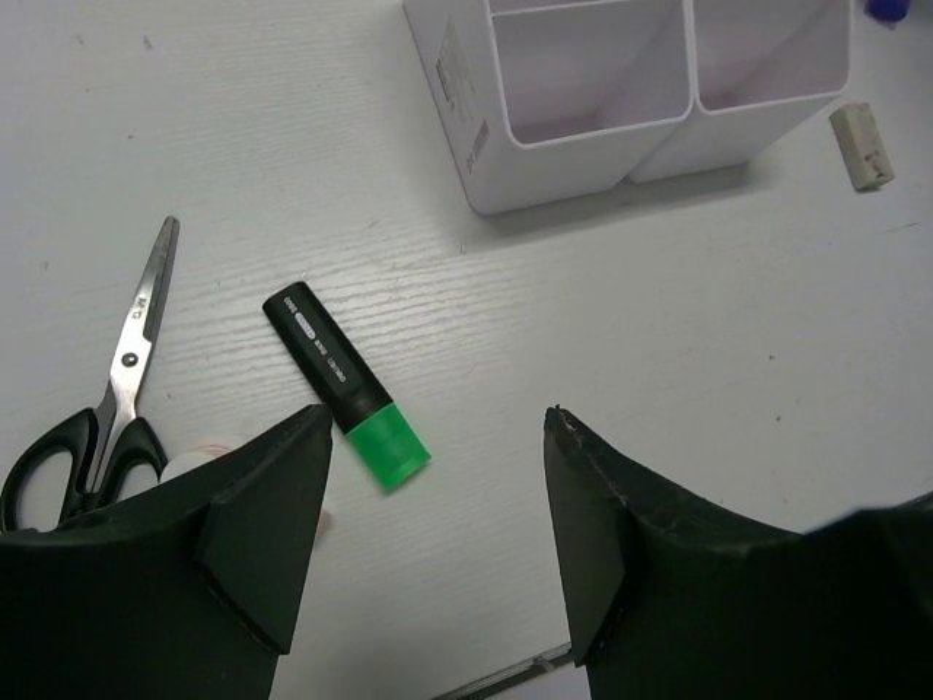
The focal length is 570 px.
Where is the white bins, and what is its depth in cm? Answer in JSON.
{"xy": [474, 131], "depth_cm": 26.8}
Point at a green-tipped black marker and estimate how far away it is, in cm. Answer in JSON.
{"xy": [346, 382], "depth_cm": 26.1}
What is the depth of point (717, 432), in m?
0.31
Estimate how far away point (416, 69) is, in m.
0.32
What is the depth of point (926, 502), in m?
0.33
